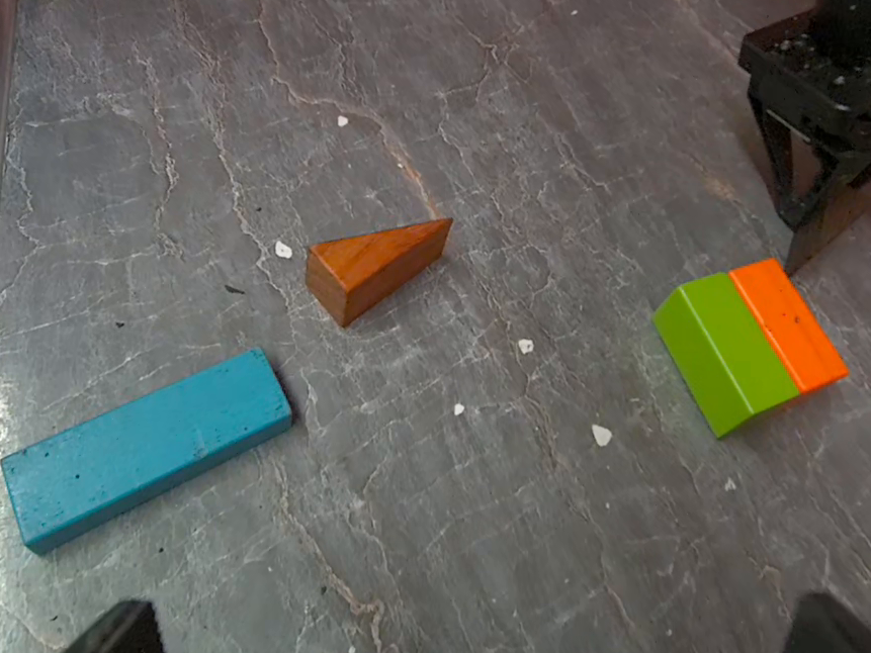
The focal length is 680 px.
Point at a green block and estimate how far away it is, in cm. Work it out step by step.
Location: (728, 362)
Edge pixels: (680, 373), (761, 329)
Size in pixels = √((761 − 680)² + (373 − 329)²) = 92 px
Real size ≈ 4.0 cm
Distance from the camera = focal length × real size / size in pixels = 680 × 4.0 / 92 = 29.6 cm
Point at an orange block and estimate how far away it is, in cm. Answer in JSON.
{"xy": [789, 324], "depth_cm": 31.0}
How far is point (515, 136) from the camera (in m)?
0.374
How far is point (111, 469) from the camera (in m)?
0.229
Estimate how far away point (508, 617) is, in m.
0.248
